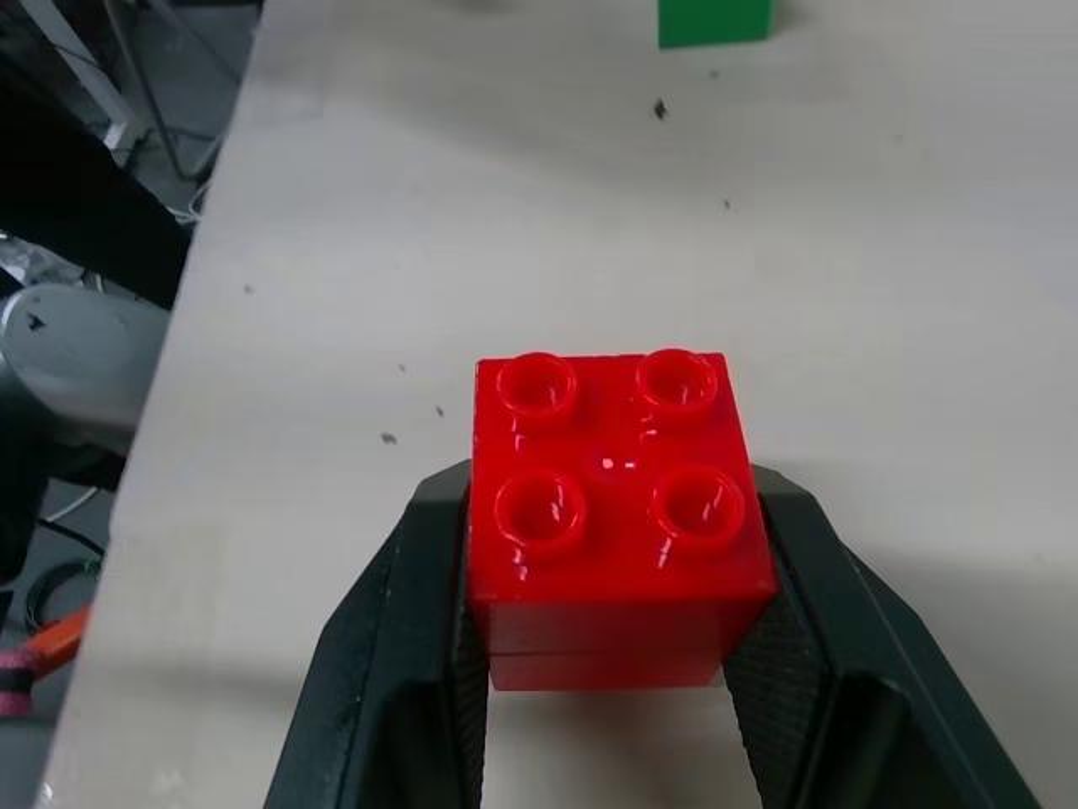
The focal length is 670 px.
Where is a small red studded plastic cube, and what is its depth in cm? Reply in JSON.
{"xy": [619, 557], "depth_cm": 6.6}
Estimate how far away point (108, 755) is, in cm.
9.9
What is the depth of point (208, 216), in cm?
16.6
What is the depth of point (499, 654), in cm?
7.7
